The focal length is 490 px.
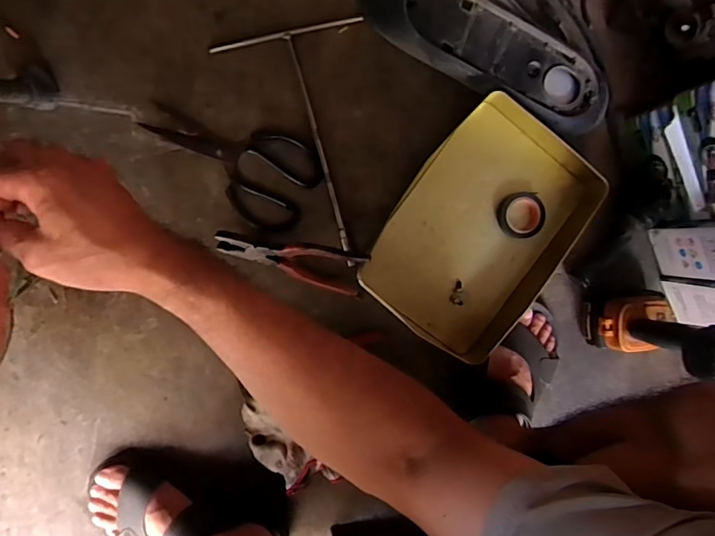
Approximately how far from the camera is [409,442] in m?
0.341

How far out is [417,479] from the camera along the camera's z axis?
1.074 ft

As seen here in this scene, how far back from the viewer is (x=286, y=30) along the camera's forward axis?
0.627 meters

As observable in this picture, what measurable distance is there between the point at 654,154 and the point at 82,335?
797 mm

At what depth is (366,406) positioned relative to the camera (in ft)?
1.133

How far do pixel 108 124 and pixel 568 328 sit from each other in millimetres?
674

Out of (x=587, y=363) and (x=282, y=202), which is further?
(x=587, y=363)

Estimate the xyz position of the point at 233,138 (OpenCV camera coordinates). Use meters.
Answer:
(-0.156, -0.165, 0.638)

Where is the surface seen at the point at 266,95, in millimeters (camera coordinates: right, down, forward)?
(-114, -218, 634)

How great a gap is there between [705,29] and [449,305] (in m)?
0.491

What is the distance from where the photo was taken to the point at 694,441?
0.263m

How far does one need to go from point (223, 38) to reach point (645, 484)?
63.6cm

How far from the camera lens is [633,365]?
2.346 ft

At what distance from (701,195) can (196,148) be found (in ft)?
2.114

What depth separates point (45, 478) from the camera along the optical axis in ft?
2.147

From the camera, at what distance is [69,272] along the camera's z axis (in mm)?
324

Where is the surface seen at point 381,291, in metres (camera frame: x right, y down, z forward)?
(0.035, 0.033, 0.667)

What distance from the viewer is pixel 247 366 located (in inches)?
13.91

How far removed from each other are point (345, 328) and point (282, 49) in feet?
1.198

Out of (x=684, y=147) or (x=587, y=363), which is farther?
(x=587, y=363)

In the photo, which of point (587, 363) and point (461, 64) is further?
point (587, 363)
